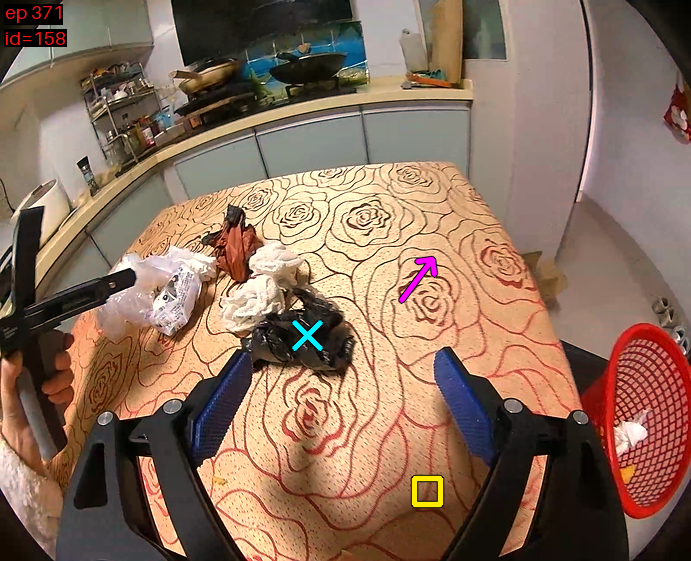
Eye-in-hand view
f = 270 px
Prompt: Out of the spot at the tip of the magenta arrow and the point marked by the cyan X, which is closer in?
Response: the point marked by the cyan X

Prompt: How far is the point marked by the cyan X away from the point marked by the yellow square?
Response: 12.5 centimetres

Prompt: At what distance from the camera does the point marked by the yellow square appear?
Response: 11.2 centimetres

